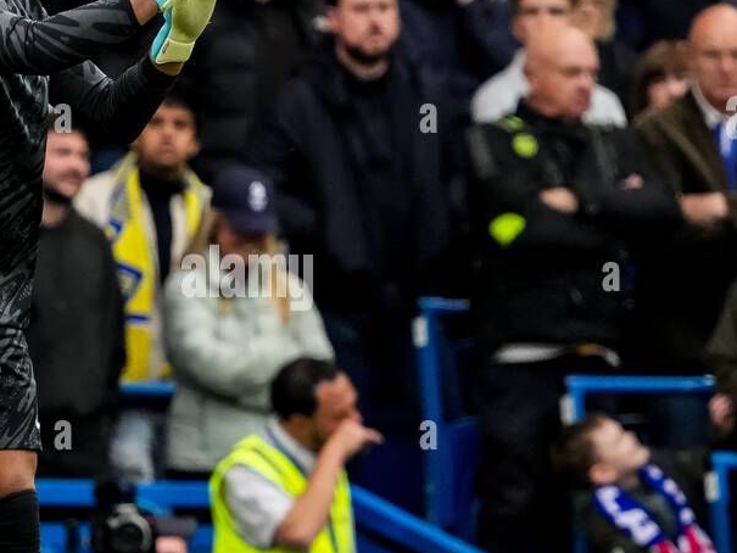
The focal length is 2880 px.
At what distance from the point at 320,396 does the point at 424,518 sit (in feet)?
4.17

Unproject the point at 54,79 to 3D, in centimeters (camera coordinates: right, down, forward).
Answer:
(-73, -45, 665)

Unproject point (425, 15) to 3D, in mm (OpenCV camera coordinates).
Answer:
(218, -1000, 11088)

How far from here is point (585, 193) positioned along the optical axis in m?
10.3

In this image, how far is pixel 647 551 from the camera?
31.8 ft

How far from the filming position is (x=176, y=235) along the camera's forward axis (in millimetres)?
10352

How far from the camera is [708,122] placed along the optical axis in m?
10.9

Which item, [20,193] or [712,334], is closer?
[20,193]

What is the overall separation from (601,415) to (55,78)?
380 centimetres

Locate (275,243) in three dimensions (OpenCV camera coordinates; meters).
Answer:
(-0.33, -0.12, 10.16)

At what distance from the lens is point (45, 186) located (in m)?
9.90

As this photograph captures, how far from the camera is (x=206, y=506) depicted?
984cm

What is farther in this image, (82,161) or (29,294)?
(82,161)

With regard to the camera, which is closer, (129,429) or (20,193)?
(20,193)

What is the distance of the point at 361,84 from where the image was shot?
1060cm

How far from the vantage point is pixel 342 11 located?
10637mm

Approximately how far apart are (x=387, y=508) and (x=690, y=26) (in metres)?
2.43

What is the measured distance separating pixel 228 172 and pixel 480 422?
1.25 metres

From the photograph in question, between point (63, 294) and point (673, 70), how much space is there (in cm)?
267

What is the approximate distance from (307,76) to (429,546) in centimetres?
180

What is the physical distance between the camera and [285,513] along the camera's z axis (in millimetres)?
9179
